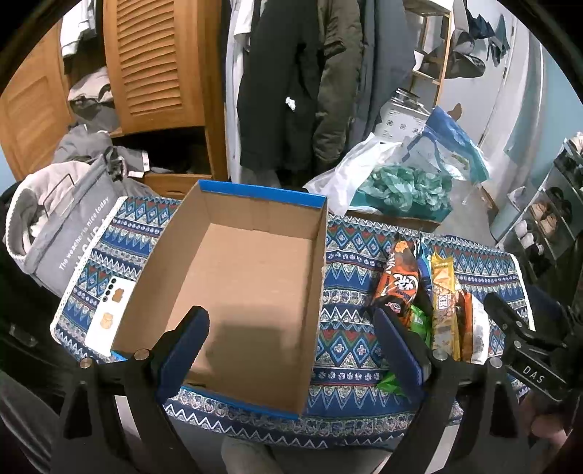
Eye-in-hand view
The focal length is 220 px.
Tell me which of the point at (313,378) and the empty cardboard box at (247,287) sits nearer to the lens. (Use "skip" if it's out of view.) point at (313,378)
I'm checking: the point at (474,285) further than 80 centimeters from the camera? nope
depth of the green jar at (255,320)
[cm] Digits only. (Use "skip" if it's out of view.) skip
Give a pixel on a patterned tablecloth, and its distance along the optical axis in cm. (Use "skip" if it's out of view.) (349,255), 39.3 centimeters
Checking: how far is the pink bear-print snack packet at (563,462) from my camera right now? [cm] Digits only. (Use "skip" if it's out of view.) skip
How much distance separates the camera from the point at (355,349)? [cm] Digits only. 29.4
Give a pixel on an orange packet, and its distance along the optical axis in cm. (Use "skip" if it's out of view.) (399,280), 29.9 centimeters
